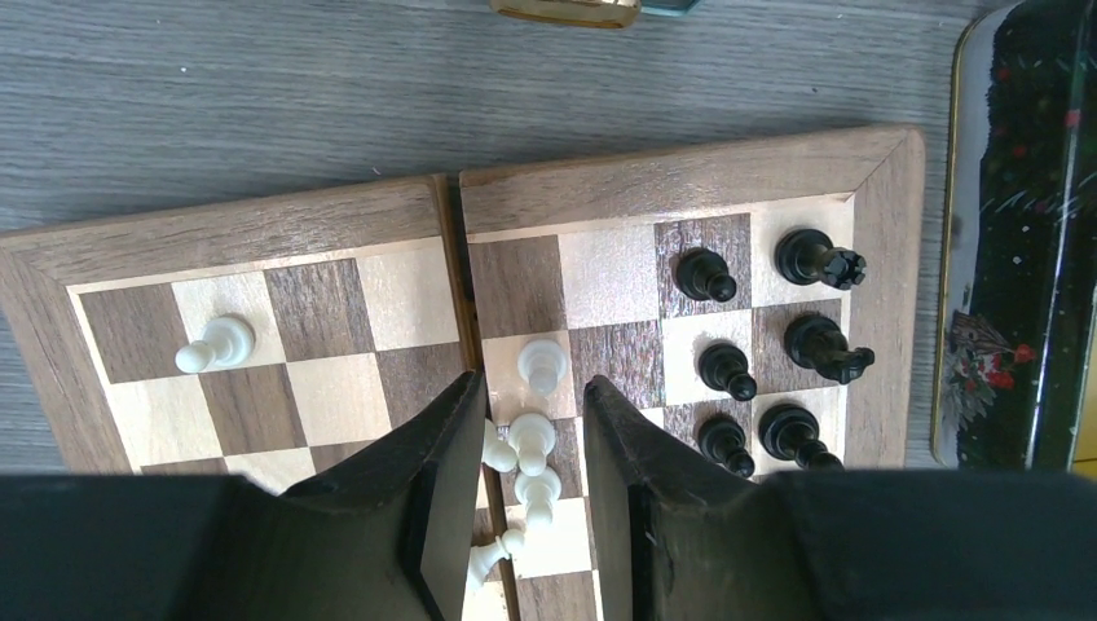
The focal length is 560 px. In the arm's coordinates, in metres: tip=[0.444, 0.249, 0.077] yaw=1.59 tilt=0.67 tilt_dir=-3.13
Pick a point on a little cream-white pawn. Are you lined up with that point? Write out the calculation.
Little cream-white pawn: at (542, 359)
Spot straight below the gripper: (530, 355)
Error right in the picture ≈ 0.004 m
Error up in the picture ≈ -0.001 m
Picture right, in the arm's axes = (cos(yaw), sin(yaw)) = (cos(1.59), sin(1.59)) = (-0.019, 1.000)
Picture up, in the arm's axes = (-sin(yaw), cos(yaw)) = (-1.000, -0.019)
Move = error right * picture right + error up * picture up = 0.004 * (-0.019, 1.000) + (-0.001) * (-1.000, -0.019) = (0.001, 0.004) m
Goal = tip + move = (0.444, 0.249) + (0.001, 0.004) = (0.445, 0.253) m
Length of the move = sqrt(0.001^2 + 0.004^2) = 0.004 m
Lined up (within 0.02 m)? 0.004 < 0.02, so yes
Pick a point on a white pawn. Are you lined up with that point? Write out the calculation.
White pawn: at (227, 343)
Spot straight below the gripper: (530, 355)
Error right in the picture ≈ -0.093 m
Error up in the picture ≈ 0.006 m
Picture right, in the arm's axes = (cos(yaw), sin(yaw)) = (cos(1.59), sin(1.59)) = (-0.019, 1.000)
Picture up, in the arm's axes = (-sin(yaw), cos(yaw)) = (-1.000, -0.019)
Move = error right * picture right + error up * picture up = -0.093 * (-0.019, 1.000) + 0.006 * (-1.000, -0.019) = (-0.004, -0.093) m
Goal = tip + move = (0.444, 0.249) + (-0.004, -0.093) = (0.440, 0.156) m
Length of the move = sqrt((-0.004)^2 + (-0.093)^2) = 0.093 m
Lined up (within 0.02 m)? 0.093 >= 0.02, so no
